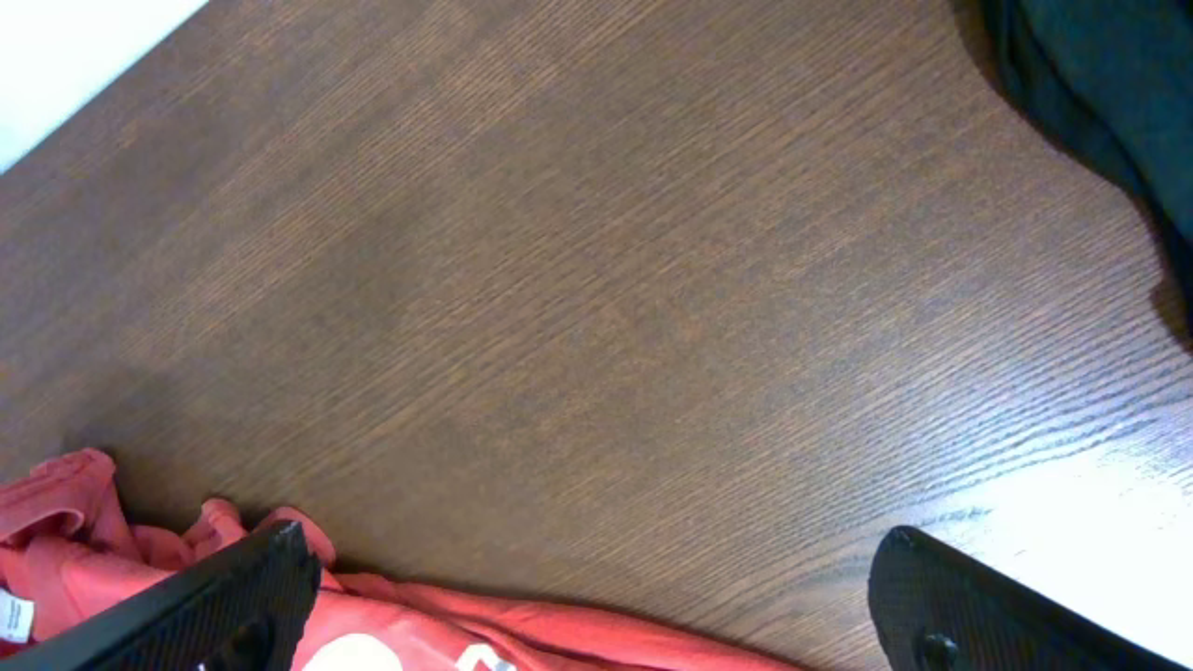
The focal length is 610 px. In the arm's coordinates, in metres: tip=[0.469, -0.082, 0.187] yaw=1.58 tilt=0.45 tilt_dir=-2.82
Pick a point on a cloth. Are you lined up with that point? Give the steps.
Cloth: pixel (1095, 54)
Where the gripper would land: (654, 408)
Error right in the image ≈ 0.178 m
Error up in the image ≈ 0.148 m
Image right, in the arm's axes = (cos(yaw), sin(yaw)) = (cos(1.58), sin(1.58)) = (-0.009, 1.000)
Image up, in the arm's axes = (-sin(yaw), cos(yaw)) = (-1.000, -0.009)
Move = error right × image right + error up × image up = 0.178 × (-0.009, 1.000) + 0.148 × (-1.000, -0.009) = (-0.150, 0.177) m
Goal = tip + move = (0.469, -0.082) + (-0.150, 0.177) = (0.319, 0.095) m
Length of the move = √((-0.150)² + 0.177²) = 0.232 m
Lined up (within 0.02 m)? 0.232 ≥ 0.02, so no
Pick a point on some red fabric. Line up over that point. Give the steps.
Red fabric: pixel (81, 560)
Where the gripper would land: (654, 408)
Error right in the image ≈ -0.268 m
Error up in the image ≈ -0.074 m
Image right, in the arm's axes = (cos(yaw), sin(yaw)) = (cos(1.58), sin(1.58)) = (-0.009, 1.000)
Image up, in the arm's axes = (-sin(yaw), cos(yaw)) = (-1.000, -0.009)
Move = error right × image right + error up × image up = -0.268 × (-0.009, 1.000) + (-0.074) × (-1.000, -0.009) = (0.076, -0.267) m
Goal = tip + move = (0.469, -0.082) + (0.076, -0.267) = (0.545, -0.349) m
Length of the move = √(0.076² + (-0.267)²) = 0.278 m
Lined up to begin with (within 0.02 m)? 0.278 ≥ 0.02, so no
